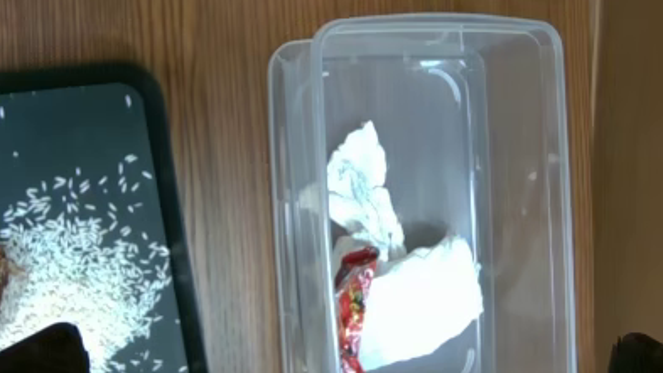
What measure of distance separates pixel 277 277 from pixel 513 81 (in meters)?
0.238

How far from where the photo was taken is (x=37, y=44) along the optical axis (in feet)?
1.145

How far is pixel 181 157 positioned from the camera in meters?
0.387

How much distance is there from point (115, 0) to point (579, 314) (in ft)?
1.638

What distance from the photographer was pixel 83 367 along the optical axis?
0.329ft

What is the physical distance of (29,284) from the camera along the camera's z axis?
0.355 metres

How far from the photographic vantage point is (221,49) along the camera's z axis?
393mm

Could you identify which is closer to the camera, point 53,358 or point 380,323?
point 53,358

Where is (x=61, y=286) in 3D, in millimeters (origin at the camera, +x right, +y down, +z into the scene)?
(-174, 64, 362)

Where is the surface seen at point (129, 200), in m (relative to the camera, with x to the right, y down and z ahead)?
(-0.136, 0.009, 0.374)

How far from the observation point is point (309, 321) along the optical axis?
1.257ft

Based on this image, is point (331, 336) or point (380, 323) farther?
point (380, 323)

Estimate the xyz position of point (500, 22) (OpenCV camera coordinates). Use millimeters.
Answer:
(112, -109, 356)

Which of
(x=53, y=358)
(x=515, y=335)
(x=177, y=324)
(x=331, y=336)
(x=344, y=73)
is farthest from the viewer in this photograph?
(x=515, y=335)

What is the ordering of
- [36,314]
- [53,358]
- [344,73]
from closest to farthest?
[53,358], [36,314], [344,73]

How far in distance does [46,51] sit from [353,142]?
0.706 ft

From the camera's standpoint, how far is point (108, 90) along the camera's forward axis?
36.5cm

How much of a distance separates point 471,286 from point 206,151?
0.235 meters

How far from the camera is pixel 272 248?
418 mm

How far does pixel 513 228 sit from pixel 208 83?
10.56 inches

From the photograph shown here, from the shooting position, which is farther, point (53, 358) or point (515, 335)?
point (515, 335)

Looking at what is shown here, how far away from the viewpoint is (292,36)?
41.2cm

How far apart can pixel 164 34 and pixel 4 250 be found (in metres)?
0.172
